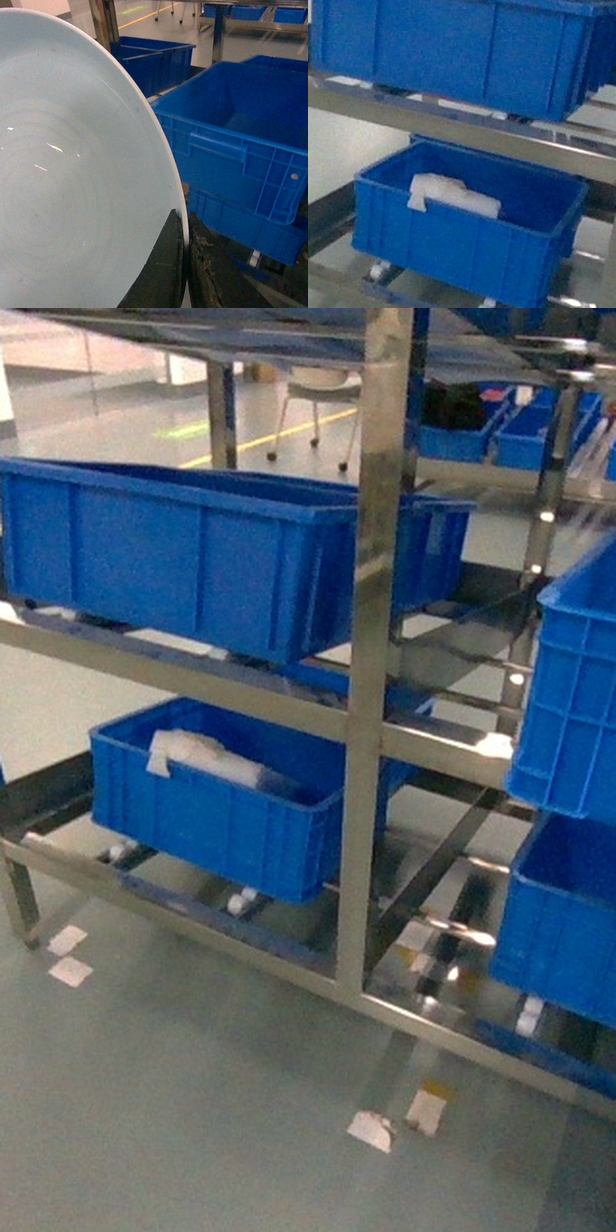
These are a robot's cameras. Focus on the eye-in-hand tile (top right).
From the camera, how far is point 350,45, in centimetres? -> about 95.2 centimetres
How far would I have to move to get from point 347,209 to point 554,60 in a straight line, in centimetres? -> about 75.5 centimetres
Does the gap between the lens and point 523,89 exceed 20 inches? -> yes
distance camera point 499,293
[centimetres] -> about 112.1 centimetres
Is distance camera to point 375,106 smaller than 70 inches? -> yes
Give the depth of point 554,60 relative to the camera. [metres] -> about 0.829 metres
